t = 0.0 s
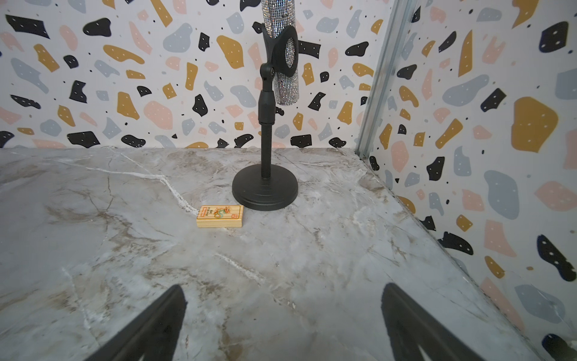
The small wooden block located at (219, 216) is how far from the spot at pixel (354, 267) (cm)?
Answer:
18
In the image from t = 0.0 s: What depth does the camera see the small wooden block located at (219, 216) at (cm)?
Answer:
27
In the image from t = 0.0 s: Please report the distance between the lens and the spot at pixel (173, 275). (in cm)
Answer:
22
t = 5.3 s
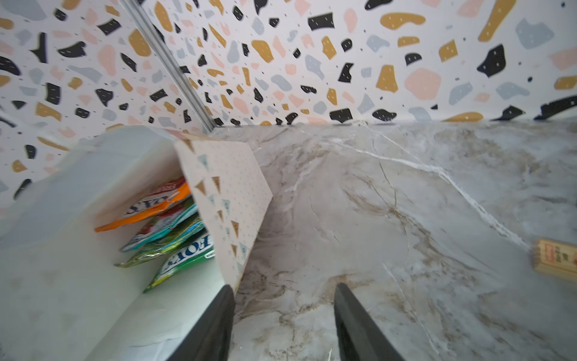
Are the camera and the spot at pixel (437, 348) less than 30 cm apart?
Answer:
Yes.
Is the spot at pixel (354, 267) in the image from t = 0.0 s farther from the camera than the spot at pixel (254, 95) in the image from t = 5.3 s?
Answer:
No.
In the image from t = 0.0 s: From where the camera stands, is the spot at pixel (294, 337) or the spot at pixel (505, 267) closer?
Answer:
spot at pixel (294, 337)
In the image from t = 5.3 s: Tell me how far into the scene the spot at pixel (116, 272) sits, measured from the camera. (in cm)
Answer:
27
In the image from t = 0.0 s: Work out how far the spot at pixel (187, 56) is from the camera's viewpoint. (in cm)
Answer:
40
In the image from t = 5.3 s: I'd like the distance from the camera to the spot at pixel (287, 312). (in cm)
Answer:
26
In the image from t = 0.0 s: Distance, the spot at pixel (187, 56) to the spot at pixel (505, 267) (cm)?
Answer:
60
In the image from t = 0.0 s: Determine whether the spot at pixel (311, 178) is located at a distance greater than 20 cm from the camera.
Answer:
Yes.
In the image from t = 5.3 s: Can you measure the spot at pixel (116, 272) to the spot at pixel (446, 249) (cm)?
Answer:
42
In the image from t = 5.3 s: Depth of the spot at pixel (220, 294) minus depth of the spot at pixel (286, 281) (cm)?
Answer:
-20
